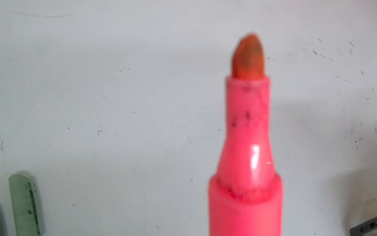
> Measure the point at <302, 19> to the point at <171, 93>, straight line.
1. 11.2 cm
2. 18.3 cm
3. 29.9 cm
3.
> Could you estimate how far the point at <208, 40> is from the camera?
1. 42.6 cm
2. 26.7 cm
1.
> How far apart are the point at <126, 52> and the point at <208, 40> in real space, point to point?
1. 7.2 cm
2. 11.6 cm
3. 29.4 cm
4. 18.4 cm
2.
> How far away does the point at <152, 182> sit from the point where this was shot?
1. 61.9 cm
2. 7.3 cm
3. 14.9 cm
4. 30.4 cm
4.
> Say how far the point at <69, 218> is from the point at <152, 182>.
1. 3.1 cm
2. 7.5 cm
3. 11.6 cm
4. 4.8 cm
2.
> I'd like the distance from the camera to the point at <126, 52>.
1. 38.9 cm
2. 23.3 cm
1.
